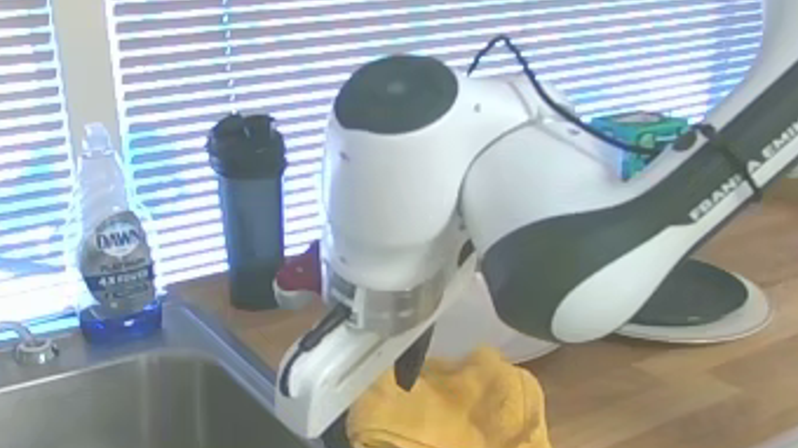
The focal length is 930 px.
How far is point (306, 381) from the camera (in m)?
0.641
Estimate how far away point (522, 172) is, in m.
0.551
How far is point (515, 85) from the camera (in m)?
0.592
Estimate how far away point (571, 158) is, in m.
0.550
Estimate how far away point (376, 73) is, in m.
0.552
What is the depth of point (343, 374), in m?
0.670
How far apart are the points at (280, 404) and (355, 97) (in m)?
0.237
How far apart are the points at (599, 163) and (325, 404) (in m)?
0.249
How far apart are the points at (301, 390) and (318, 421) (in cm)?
3.8
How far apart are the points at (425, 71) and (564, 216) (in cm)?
11.8
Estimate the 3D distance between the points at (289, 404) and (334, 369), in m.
0.047
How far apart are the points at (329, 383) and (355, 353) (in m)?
0.028
